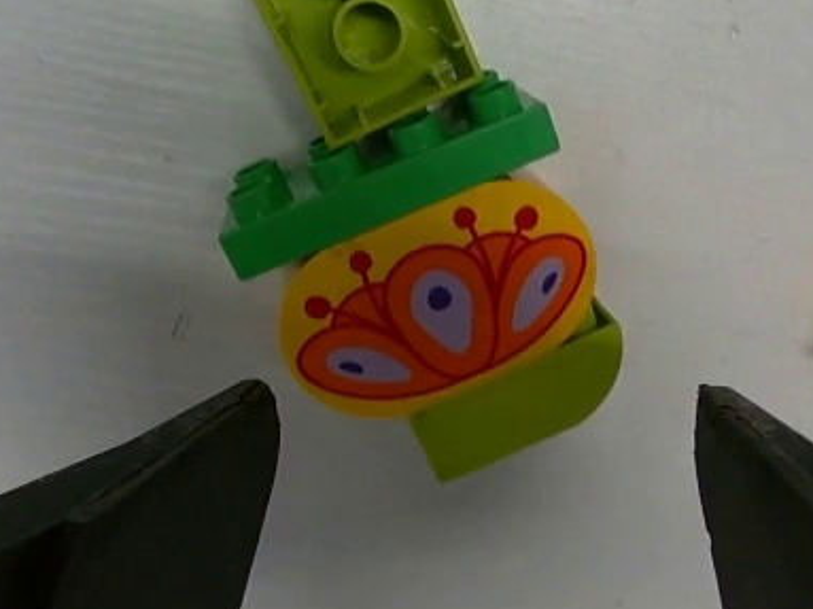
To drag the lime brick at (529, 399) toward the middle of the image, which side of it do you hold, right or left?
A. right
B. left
B
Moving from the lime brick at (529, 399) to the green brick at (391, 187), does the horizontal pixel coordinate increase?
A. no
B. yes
A
